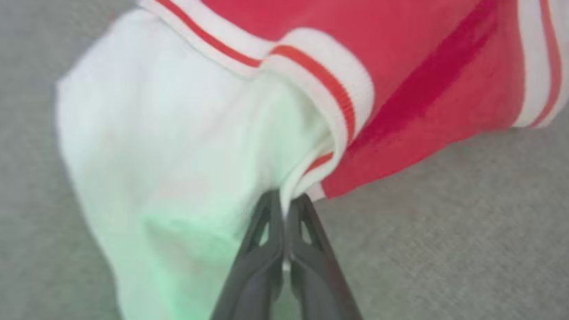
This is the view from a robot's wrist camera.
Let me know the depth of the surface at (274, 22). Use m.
Its depth is about 0.136 meters.

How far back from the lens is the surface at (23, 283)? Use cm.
13.2 centimeters.

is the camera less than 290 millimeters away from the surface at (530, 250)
yes

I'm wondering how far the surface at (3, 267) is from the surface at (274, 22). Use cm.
~14.6 centimeters

